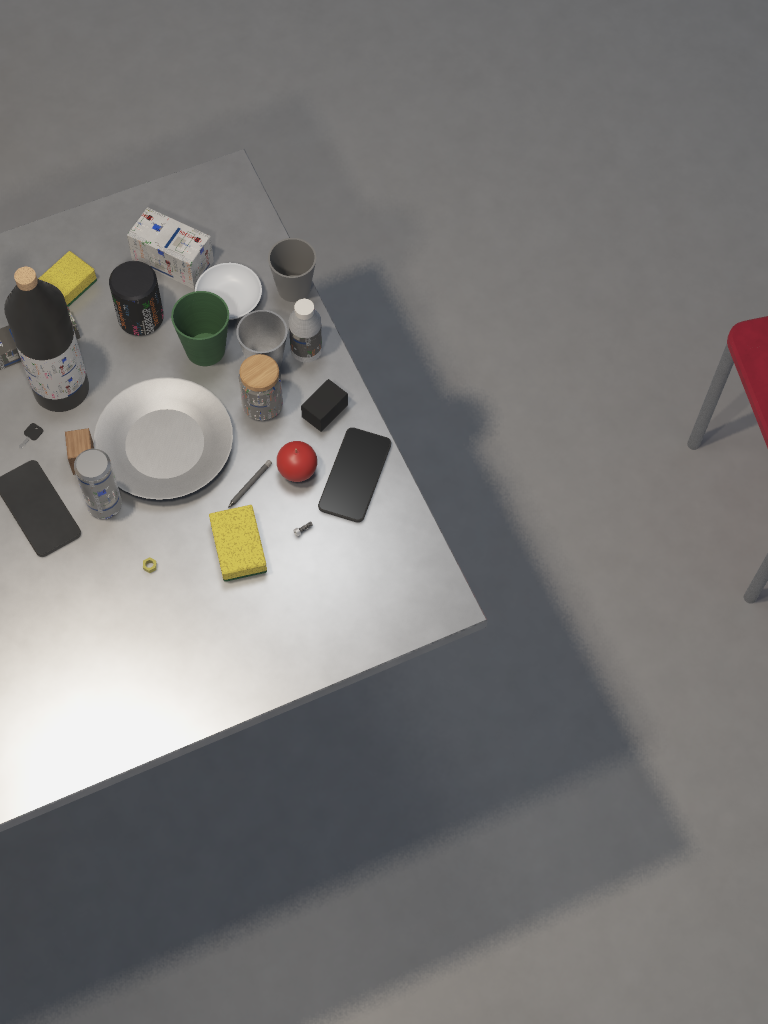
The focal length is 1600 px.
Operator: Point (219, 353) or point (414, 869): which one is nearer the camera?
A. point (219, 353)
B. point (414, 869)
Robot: A. point (219, 353)
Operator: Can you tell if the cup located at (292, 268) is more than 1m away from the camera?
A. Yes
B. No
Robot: A. Yes
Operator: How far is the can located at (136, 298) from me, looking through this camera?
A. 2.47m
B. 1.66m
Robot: A. 2.47m
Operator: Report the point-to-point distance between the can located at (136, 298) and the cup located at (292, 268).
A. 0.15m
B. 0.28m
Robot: B. 0.28m
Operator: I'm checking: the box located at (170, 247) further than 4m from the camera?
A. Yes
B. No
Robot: B. No
